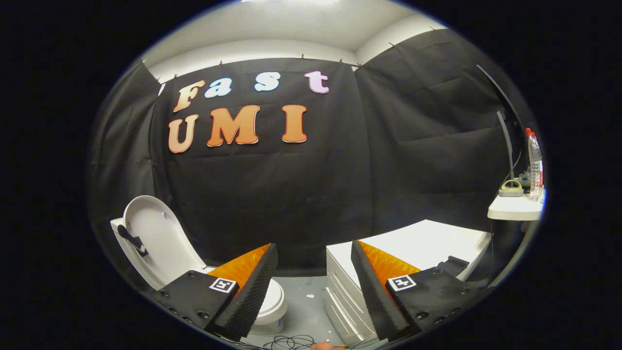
Looking through the camera, the spot at column 213, row 119 is about 38.1 in away.
From where the picture was taken, the spot at column 311, row 186 is about 43.4 in away.
The distance between the lens and the spot at column 444, row 205 is 26.6 in.
The spot at column 307, row 148 lies at a distance from the spot at column 444, row 205 of about 38.7 in.
